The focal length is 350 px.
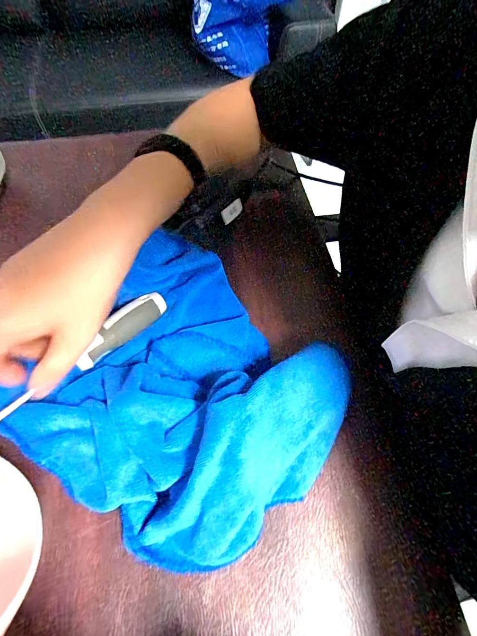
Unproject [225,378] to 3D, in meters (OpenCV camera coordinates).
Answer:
(-0.009, 0.043, 0.274)

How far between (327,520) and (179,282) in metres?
0.23

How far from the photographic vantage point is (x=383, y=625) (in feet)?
0.87

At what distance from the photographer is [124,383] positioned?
0.948ft

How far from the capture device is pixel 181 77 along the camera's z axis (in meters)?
1.09

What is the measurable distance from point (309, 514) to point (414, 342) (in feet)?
0.51

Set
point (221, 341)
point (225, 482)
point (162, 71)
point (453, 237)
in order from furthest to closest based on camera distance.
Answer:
point (162, 71) → point (221, 341) → point (225, 482) → point (453, 237)

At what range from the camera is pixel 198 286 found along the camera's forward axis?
0.34 metres

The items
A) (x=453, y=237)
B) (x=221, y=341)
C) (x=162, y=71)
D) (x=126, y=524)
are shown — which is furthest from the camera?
(x=162, y=71)

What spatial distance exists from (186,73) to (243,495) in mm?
1271

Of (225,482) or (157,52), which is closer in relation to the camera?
(225,482)

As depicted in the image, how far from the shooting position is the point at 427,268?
203mm

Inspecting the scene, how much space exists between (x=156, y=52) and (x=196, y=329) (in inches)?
47.50

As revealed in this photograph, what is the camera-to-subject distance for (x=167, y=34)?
1028 mm

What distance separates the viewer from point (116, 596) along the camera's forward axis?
0.870 ft

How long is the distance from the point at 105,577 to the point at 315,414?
0.18 metres

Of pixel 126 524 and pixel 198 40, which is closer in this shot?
pixel 126 524

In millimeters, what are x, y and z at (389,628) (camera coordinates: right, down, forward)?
(103, 206, 265)

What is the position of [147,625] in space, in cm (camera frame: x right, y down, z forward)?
(-5.7, 19.1, 25.7)

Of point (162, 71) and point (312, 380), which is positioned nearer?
point (312, 380)

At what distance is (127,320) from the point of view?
0.32 metres

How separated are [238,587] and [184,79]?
1.31 metres

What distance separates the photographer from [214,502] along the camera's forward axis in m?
0.24
